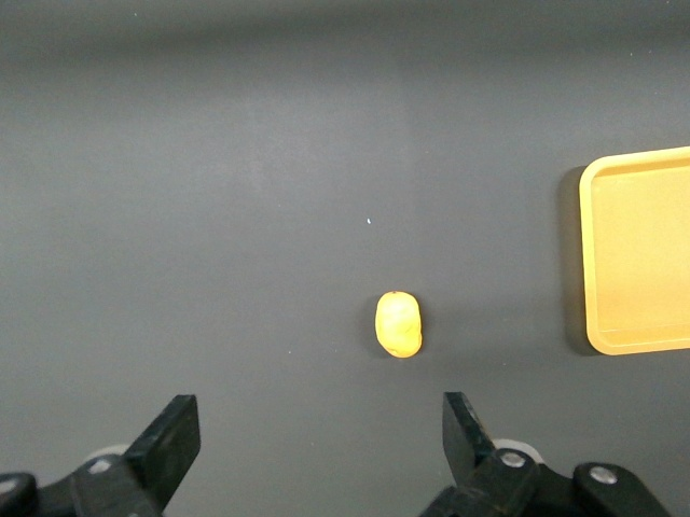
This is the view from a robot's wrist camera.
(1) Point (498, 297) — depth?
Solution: Approximately 23 inches.
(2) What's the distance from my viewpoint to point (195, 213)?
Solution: Looks like 23 inches.
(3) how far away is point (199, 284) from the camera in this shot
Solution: It's about 24 inches away.
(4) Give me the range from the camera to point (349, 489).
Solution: Close to 25 inches.
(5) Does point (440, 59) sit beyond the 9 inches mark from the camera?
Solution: yes
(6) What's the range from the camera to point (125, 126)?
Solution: Approximately 23 inches.
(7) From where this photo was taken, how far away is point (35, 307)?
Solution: Looks like 24 inches.
